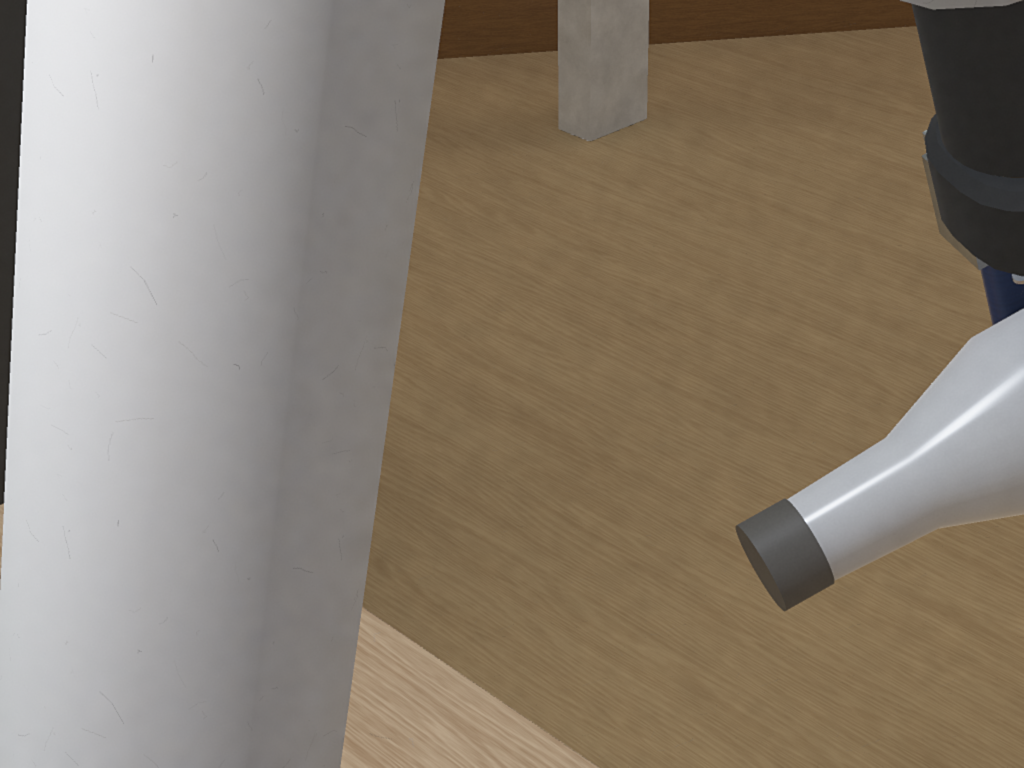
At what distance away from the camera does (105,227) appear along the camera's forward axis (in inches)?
13.00

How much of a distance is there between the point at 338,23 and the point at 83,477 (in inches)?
3.95

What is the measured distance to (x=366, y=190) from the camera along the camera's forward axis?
33.8 centimetres

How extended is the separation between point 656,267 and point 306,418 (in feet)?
9.319

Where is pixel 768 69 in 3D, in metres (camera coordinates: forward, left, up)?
(3.960, -0.548, 0.672)

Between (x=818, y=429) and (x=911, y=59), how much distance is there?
155.1 centimetres

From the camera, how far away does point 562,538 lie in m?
2.486

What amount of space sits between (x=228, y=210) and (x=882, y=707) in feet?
6.425

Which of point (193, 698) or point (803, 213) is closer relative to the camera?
point (193, 698)

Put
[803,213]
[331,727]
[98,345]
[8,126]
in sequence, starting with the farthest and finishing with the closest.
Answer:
[803,213]
[8,126]
[331,727]
[98,345]

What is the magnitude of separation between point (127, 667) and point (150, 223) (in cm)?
9.2

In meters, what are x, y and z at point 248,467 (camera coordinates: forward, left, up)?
(0.349, 0.050, -0.016)

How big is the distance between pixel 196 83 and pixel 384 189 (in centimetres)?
4.2

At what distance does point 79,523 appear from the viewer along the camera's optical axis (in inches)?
13.98

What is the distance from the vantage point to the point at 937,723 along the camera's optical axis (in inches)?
84.72

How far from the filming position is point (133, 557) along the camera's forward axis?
35.4 centimetres

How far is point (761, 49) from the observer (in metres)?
4.064

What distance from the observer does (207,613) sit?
1.180ft

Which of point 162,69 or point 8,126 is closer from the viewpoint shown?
point 162,69

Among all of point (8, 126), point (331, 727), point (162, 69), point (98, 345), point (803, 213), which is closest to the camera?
point (162, 69)

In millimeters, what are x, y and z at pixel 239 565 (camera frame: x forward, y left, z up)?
(357, 52, -35)

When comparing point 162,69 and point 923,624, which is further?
point 923,624

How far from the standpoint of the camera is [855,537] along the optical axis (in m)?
0.555
